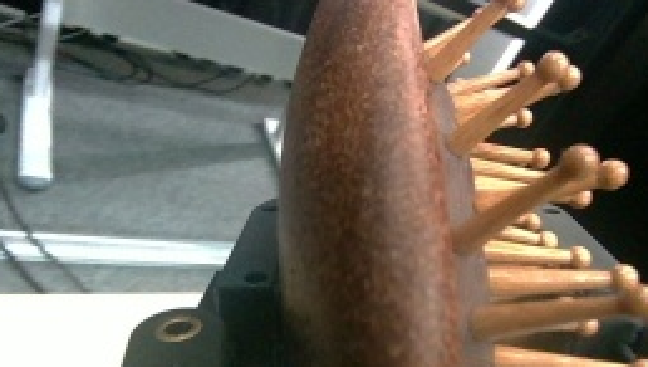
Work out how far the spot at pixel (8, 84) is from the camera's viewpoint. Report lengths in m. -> 1.62 m
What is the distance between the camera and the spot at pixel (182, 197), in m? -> 1.52 m
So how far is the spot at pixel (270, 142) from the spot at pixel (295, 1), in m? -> 0.47 m
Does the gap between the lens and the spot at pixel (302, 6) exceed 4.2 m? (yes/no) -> no
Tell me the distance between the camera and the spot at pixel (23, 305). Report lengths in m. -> 0.39 m
